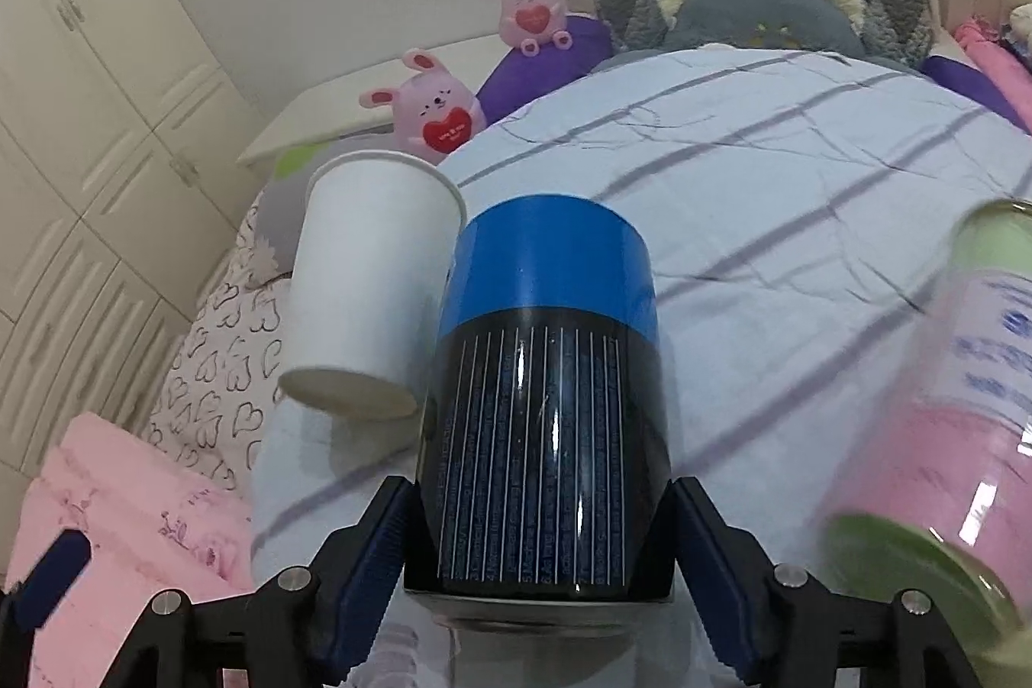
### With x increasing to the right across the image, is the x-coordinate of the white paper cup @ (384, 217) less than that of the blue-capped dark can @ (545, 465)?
yes

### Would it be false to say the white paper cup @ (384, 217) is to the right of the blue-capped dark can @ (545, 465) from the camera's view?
yes

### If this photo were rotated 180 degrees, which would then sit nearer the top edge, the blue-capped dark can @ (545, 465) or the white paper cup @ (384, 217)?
the blue-capped dark can

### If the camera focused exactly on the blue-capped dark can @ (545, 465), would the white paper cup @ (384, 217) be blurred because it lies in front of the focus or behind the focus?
behind the focus

